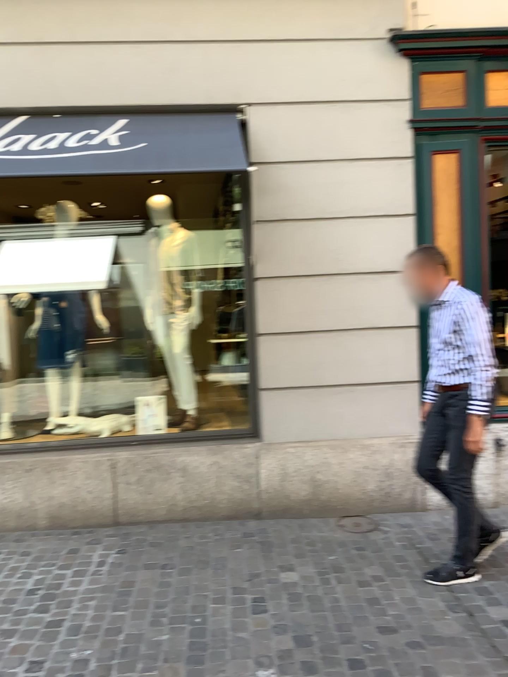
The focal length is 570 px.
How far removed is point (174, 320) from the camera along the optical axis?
4.50m

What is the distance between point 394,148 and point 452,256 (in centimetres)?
89

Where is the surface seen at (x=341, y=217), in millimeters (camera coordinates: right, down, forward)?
(621, -862, 4078)

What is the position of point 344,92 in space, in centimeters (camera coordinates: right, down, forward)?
(63, -174, 403)

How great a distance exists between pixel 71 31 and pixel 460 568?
420 centimetres

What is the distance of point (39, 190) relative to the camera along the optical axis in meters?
4.80

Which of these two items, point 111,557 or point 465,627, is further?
point 111,557

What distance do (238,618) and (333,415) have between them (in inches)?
66.6

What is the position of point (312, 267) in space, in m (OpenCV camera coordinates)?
(0.41, -0.50, 4.08)

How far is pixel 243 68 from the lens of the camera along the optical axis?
397 centimetres

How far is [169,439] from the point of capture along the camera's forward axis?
4.11 m

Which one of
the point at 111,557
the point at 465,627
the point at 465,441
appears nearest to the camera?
the point at 465,627

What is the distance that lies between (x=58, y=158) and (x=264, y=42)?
5.53 ft

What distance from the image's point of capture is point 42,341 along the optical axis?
4.48m

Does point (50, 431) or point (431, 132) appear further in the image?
point (50, 431)

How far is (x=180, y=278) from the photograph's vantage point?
4539mm

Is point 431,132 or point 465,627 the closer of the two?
point 465,627

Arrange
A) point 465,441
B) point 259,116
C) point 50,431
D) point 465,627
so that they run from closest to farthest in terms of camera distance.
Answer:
1. point 465,627
2. point 465,441
3. point 259,116
4. point 50,431

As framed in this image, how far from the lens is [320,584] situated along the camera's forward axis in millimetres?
3150

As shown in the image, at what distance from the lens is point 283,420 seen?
163 inches

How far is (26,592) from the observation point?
311 cm

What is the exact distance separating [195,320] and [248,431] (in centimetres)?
96

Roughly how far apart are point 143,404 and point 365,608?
2295 mm
